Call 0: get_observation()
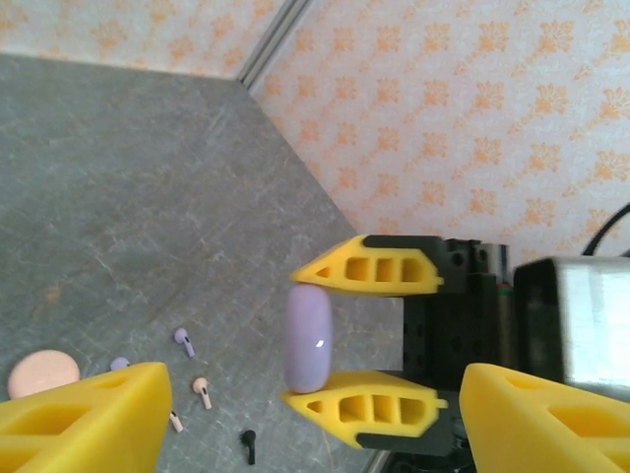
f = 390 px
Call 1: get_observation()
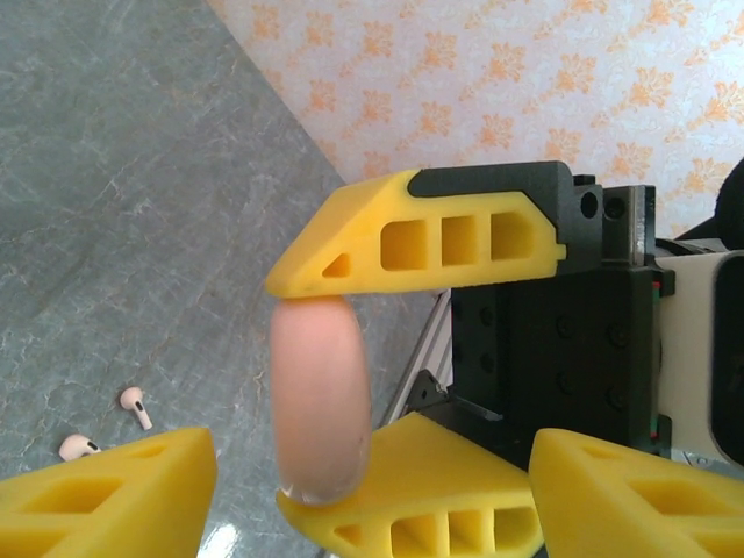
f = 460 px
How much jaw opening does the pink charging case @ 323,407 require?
2.0 cm
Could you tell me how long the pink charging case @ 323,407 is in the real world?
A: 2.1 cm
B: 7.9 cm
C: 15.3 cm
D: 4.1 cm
D
